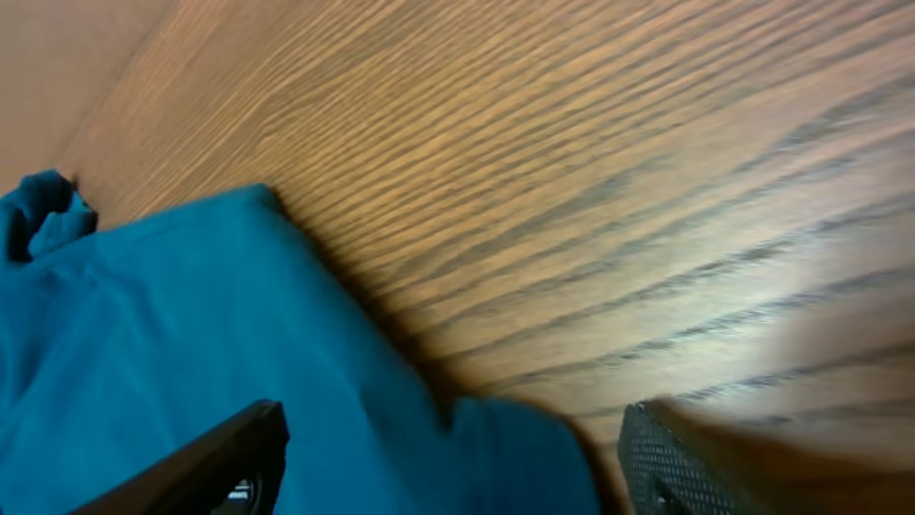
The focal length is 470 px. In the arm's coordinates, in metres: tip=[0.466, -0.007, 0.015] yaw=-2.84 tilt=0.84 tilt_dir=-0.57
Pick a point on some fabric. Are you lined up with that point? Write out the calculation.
Fabric: pixel (179, 315)
Where the gripper would land, going straight down: (490, 416)
Offset right in the image ≈ -0.198 m
Offset up in the image ≈ 0.028 m
Image right, in the arm's axes = (cos(yaw), sin(yaw)) = (cos(-2.84), sin(-2.84)) = (-0.955, -0.297)
Image up, in the arm's axes = (-sin(yaw), cos(yaw)) = (0.297, -0.955)
Move = offset right × image right + offset up × image up = -0.198 × (-0.955, -0.297) + 0.028 × (0.297, -0.955) = (0.197, 0.032) m
Goal = tip + move = (0.466, -0.007) + (0.197, 0.032) = (0.663, 0.025) m
Distance to move = √(0.197² + 0.032²) = 0.200 m
Lined up (within 0.02 m)? 0.200 ≥ 0.02, so no
